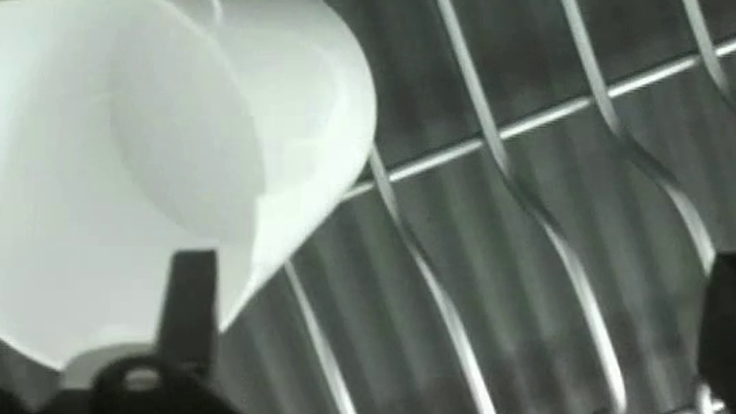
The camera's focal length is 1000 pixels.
the mug located at x=304, y=90 depth from viewpoint ... 7.9 in
camera range to point x=67, y=117 ... 8.0 in
point x=733, y=165 to point x=338, y=108 depth separation ... 2.6 in
line length point x=34, y=274 to the mug located at x=304, y=90 ... 2.6 in
3D distance between point x=733, y=165 and point x=566, y=55 ... 2.2 in
